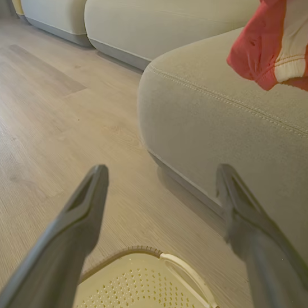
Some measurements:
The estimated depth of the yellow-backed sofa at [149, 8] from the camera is 117.9 centimeters.
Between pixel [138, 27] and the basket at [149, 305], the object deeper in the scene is pixel [138, 27].
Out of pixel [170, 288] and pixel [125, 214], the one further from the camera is pixel [125, 214].
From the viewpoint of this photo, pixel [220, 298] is 53.4 centimeters away.
